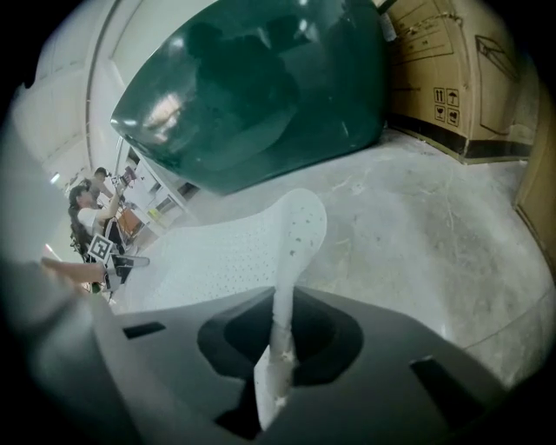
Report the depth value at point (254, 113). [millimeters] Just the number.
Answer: 280
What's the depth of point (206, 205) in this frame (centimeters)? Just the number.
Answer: 61.0
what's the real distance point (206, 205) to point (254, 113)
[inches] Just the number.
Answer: 19.6
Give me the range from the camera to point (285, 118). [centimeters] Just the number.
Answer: 29.2
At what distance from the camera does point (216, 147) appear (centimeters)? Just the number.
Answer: 35.6
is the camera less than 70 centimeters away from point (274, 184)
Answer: yep
